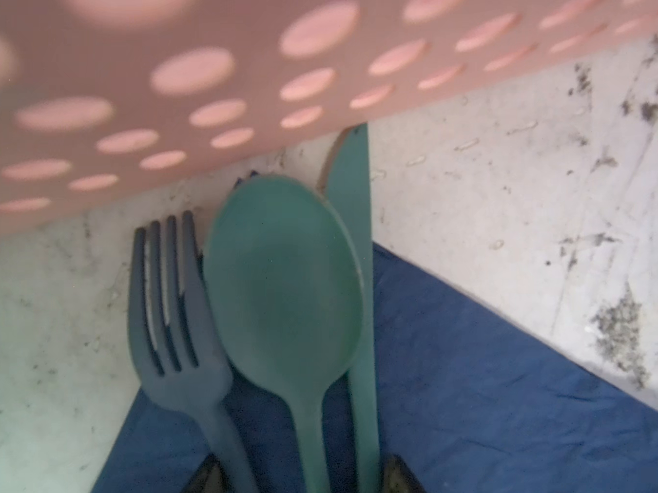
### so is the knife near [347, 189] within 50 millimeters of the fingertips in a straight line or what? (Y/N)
N

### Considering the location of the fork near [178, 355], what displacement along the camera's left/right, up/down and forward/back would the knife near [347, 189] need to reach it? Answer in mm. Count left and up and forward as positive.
42, -40, -11

